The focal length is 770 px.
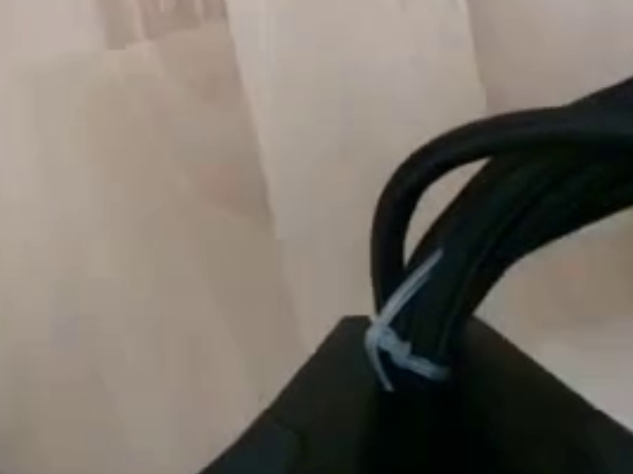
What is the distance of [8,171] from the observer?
172mm

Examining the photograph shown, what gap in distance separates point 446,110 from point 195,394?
0.083m

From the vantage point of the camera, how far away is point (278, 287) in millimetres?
164

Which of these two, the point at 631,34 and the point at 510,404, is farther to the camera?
the point at 631,34

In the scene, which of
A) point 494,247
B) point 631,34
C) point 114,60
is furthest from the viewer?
point 114,60

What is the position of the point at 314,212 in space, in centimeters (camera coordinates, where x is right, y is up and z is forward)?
(-0.1, 0.5, 16.0)

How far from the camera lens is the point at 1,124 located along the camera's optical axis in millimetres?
171

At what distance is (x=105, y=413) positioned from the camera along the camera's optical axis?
6.97 inches

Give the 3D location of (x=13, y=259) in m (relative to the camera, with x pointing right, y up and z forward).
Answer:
(-0.070, -0.005, 0.175)

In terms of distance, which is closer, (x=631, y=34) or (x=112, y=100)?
(x=631, y=34)

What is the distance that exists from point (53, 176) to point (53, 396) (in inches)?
2.03

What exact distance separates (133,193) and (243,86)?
0.111 feet

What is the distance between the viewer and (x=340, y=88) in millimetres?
155

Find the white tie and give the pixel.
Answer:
(387, 340)

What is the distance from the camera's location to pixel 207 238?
166 mm

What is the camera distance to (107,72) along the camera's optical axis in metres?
0.164

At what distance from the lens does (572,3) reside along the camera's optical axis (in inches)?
5.69
